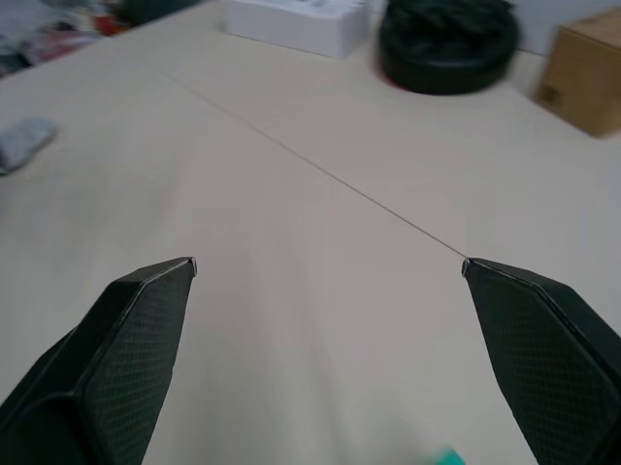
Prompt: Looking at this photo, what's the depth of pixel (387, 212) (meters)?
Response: 0.347

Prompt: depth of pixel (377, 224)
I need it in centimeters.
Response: 34.0

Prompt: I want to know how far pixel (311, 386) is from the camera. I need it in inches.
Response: 9.3

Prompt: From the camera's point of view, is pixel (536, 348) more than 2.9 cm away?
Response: Yes

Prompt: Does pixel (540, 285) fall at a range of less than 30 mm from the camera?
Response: No

